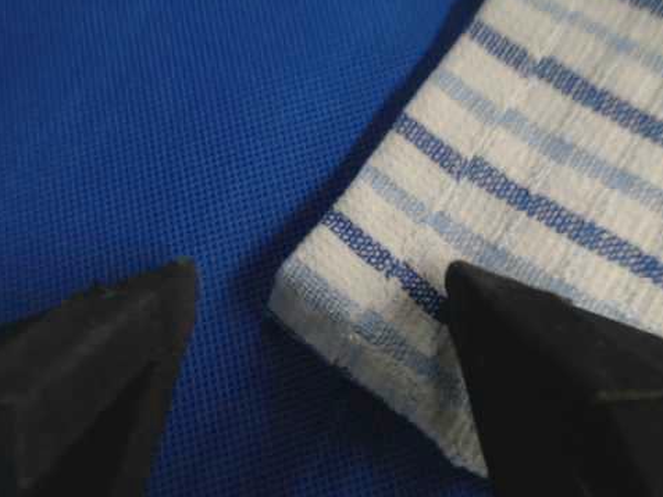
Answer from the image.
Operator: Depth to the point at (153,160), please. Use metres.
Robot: around 0.158 m
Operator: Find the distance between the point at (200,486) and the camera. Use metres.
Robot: around 0.141 m
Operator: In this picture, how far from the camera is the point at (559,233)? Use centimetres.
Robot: around 15.0 cm
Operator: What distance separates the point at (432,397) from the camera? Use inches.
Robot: around 5.9 in
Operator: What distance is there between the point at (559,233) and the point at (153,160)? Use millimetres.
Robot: around 72 mm
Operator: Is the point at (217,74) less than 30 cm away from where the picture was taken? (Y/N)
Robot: Y
